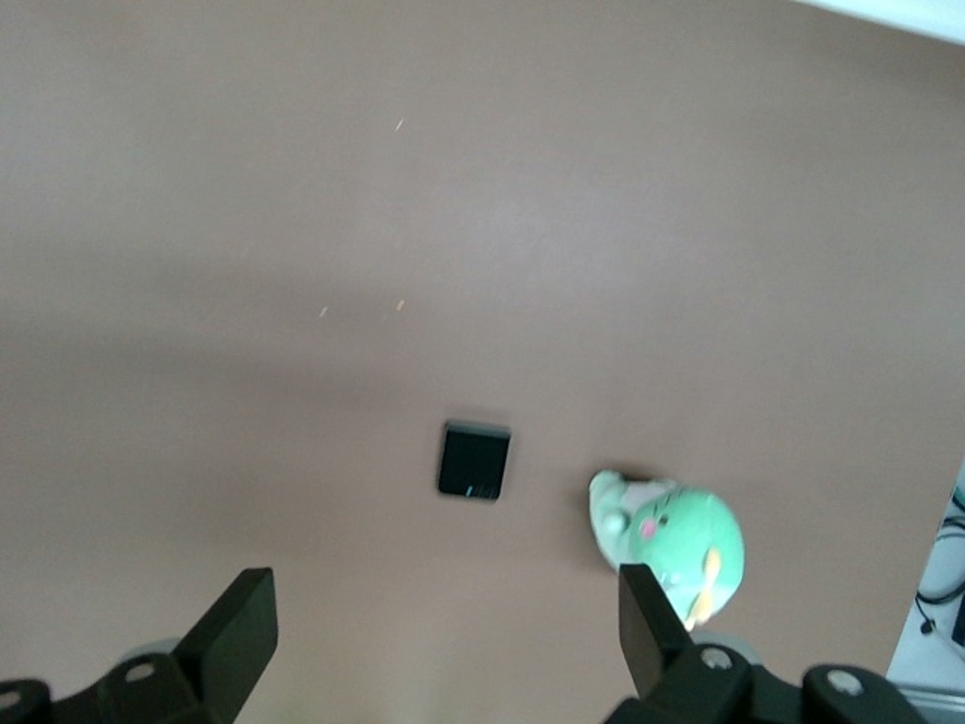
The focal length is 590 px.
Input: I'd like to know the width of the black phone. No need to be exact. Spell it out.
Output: Seven centimetres.
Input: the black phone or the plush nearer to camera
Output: The plush.
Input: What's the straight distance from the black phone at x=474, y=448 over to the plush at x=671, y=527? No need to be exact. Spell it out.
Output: Twenty-two centimetres.
